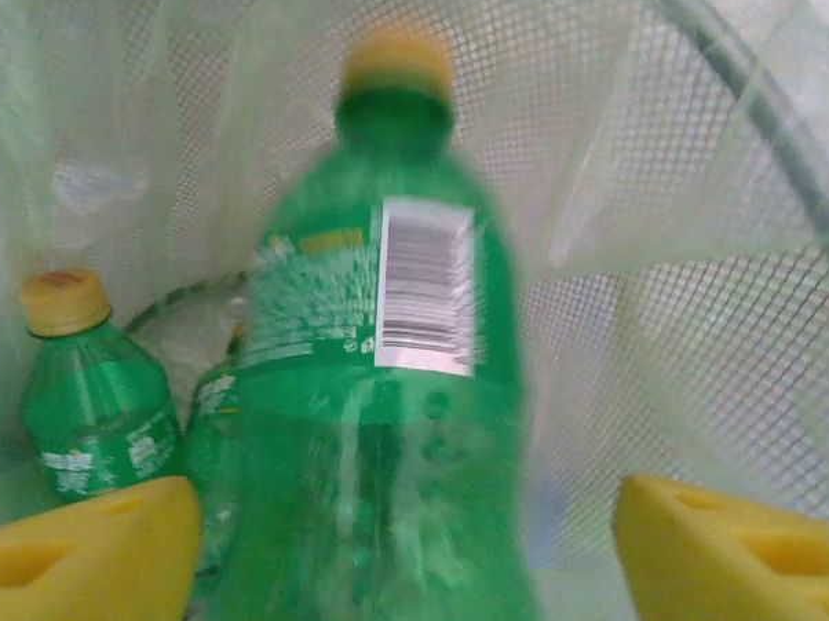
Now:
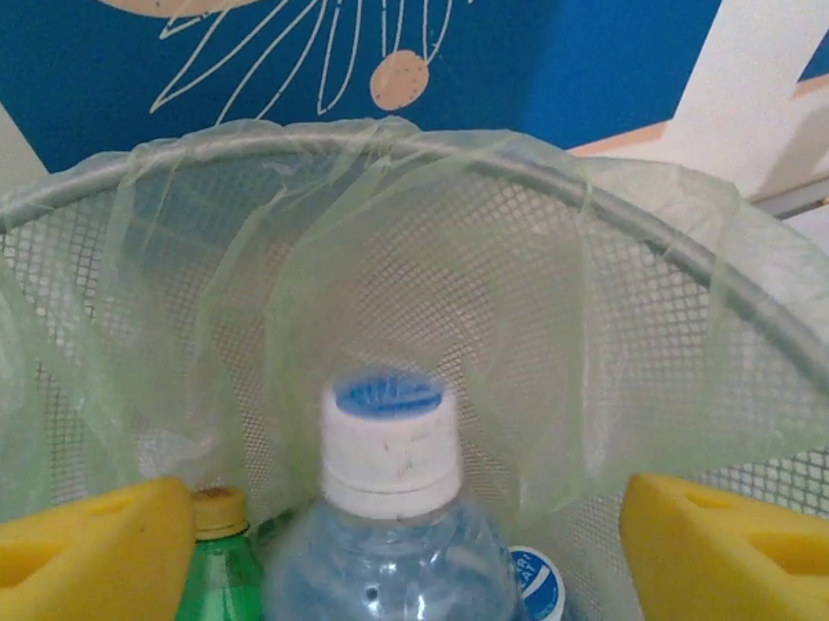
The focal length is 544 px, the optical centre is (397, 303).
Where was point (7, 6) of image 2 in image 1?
out of view
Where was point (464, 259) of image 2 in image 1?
[486, 17]
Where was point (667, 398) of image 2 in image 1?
[655, 197]
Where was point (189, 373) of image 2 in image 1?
[132, 95]
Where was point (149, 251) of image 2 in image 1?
out of view
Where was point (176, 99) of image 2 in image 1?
out of view
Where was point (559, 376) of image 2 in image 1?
[547, 166]
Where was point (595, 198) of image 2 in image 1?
out of view
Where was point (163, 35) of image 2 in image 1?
out of view
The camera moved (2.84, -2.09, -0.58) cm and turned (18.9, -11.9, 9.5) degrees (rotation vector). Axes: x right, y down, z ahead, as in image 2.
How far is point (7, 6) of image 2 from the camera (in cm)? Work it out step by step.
In image 1: out of view, so can't triangulate
Estimated depth ≈ 21.2 cm
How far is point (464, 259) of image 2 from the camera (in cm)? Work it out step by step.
In image 1: (486, 17)
Lens distortion: small
With the camera's turn undone = (486, 17) rotated by (-18.9, 11.9, -9.5) degrees = (559, 192)
Disparity in x = 559 − 464 = 95 px
Pixels from centre = 559 − 397 = 162 px
Depth = (focal length × move right − pixels from centre × move ahead) ÷ disparity = (544 × 2.84 − 162 × (-0.58)) ÷ 95 = (1544.96 − (-93.96)) ÷ 95 = 1638.92 ÷ 95 = 17.3 cm
